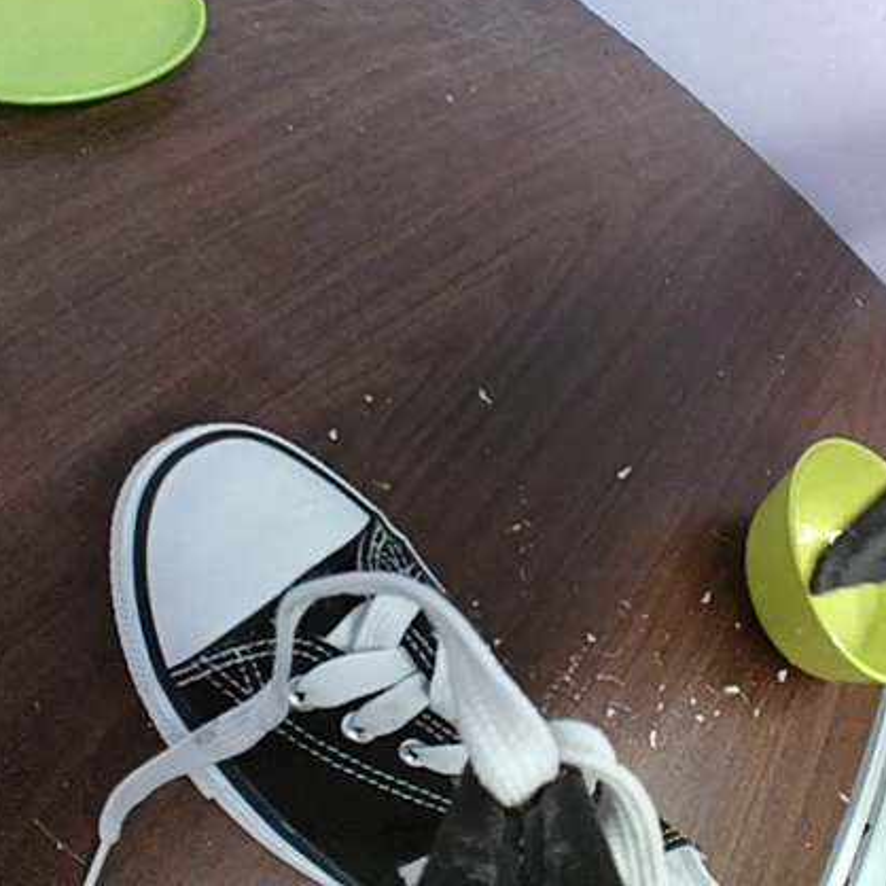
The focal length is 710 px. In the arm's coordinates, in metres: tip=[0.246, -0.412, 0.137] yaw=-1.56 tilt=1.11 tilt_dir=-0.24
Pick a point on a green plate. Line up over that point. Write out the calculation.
Green plate: at (45, 22)
Going straight down, the gripper lands at: (359, 796)
Offset right in the picture ~ -0.212 m
Offset up in the picture ~ 0.293 m
Picture right, in the arm's axes = (cos(yaw), sin(yaw)) = (cos(-1.56), sin(-1.56)) = (0.011, -1.000)
Picture up, in the arm's axes = (-sin(yaw), cos(yaw)) = (1.000, 0.011)
Move = offset right * picture right + offset up * picture up = -0.212 * (0.011, -1.000) + 0.293 * (1.000, 0.011) = (0.291, 0.215) m
Goal = tip + move = (0.246, -0.412) + (0.291, 0.215) = (0.537, -0.197) m
Length of the move = sqrt(0.291**2 + 0.215**2) = 0.362 m
Lined up before the move (within 0.02 m)? 0.362 >= 0.02, so no
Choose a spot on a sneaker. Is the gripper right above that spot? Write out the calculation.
Sneaker: at (299, 685)
Going straight down, the gripper lands at: (359, 796)
Offset right in the picture ~ -0.021 m
Offset up in the picture ~ 0.025 m
Picture right, in the arm's axes = (cos(yaw), sin(yaw)) = (cos(-1.56), sin(-1.56)) = (0.011, -1.000)
Picture up, in the arm's axes = (-sin(yaw), cos(yaw)) = (1.000, 0.011)
Move = offset right * picture right + offset up * picture up = -0.021 * (0.011, -1.000) + 0.025 * (1.000, 0.011) = (0.025, 0.021) m
Goal = tip + move = (0.246, -0.412) + (0.025, 0.021) = (0.271, -0.391) m
Length of the move = sqrt(0.025**2 + 0.021**2) = 0.033 m
Lined up (within 0.02 m)? 0.033 >= 0.02, so no
